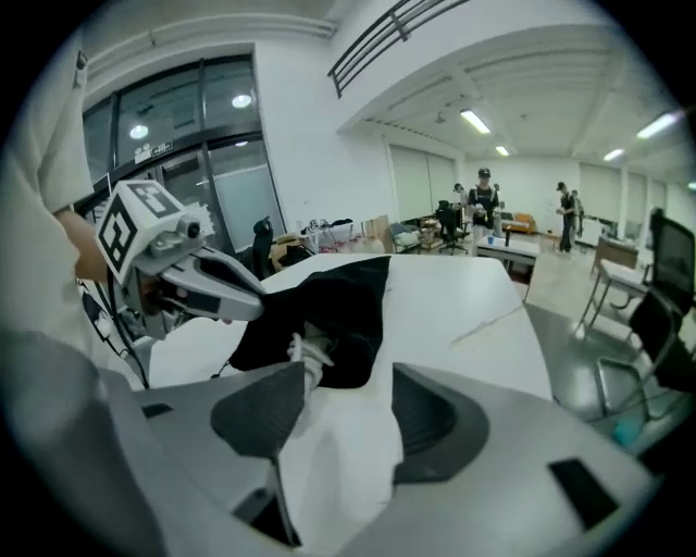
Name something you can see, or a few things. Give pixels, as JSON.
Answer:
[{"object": "cloth", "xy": [338, 299]}]

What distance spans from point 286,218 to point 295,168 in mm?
784

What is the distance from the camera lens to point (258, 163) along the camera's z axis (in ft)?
6.82

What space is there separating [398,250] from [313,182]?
7.204ft

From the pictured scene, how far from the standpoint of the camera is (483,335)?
0.18 meters

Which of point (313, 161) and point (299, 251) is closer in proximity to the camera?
point (299, 251)

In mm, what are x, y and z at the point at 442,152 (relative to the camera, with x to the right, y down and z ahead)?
(2578, -3586, 3554)

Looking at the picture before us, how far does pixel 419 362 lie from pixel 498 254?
1.69 meters

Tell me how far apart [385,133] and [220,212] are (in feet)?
11.09

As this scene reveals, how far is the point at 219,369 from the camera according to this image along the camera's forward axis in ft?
0.66

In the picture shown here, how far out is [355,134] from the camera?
2.38 metres

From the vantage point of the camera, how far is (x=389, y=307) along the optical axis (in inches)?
11.40

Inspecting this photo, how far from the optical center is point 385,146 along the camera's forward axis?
107.59 inches

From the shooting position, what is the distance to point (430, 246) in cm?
365.7

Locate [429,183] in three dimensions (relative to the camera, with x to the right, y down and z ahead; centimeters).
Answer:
(215.2, -265.7, 383.9)

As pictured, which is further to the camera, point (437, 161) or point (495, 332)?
point (437, 161)

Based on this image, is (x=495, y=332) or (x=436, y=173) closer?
(x=495, y=332)

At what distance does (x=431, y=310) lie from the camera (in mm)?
255
